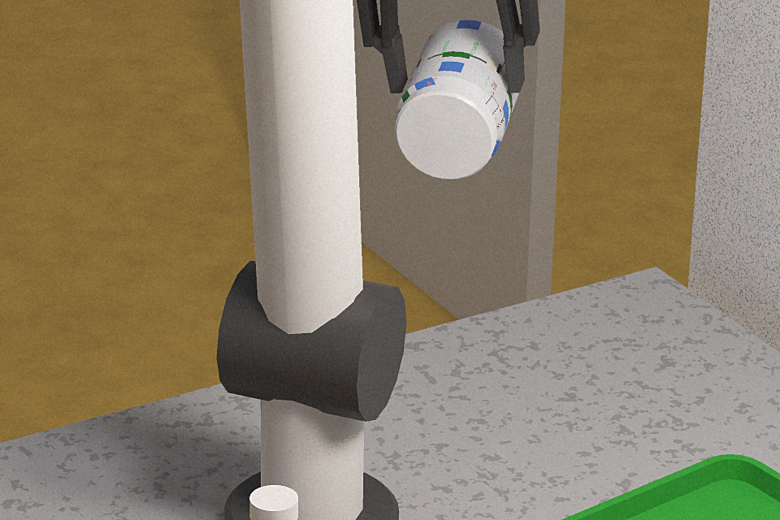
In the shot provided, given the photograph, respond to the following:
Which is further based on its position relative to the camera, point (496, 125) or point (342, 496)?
point (496, 125)

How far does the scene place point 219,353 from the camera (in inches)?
73.37

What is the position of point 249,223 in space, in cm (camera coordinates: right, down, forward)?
(-23.4, -6.0, 455.2)

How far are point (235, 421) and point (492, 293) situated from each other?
204.6cm

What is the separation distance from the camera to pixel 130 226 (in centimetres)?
453.6

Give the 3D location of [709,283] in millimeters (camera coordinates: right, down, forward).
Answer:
(280, 21, 2383)

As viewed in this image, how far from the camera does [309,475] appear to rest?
6.224ft

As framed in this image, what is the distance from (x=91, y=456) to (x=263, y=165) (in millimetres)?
387

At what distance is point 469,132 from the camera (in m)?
2.051

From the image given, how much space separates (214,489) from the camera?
203.2 centimetres

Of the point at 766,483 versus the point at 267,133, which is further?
the point at 766,483

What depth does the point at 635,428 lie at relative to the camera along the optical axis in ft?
6.962

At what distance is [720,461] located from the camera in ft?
6.698

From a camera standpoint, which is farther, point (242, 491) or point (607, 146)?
point (607, 146)

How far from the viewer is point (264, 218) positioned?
1.804 m

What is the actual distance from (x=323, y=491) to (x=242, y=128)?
3.021 m

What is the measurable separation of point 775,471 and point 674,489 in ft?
0.253
